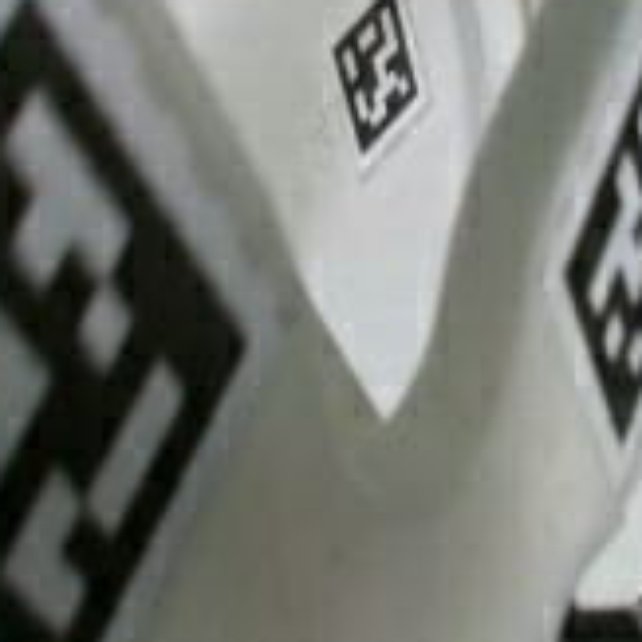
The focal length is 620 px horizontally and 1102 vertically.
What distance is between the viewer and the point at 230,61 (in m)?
0.17

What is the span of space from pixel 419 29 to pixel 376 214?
32 millimetres

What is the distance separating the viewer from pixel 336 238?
182mm

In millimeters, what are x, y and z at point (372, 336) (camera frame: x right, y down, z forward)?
(16, 3, 190)

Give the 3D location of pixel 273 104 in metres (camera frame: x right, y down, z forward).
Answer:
(-0.013, -0.033, 0.170)

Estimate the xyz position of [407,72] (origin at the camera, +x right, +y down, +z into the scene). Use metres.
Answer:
(0.025, -0.040, 0.179)

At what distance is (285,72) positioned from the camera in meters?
0.17

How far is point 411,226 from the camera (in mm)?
188

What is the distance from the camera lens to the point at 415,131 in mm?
183

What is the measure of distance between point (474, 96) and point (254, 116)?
2.62 inches

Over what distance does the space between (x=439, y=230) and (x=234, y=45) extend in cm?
7.0

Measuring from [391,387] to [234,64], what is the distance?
7.3 centimetres

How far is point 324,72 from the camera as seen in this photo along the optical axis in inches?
6.77

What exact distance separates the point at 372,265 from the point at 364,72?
0.106 feet

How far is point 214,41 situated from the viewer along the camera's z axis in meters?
0.16

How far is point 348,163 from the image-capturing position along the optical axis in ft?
0.59

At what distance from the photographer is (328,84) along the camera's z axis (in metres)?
0.17
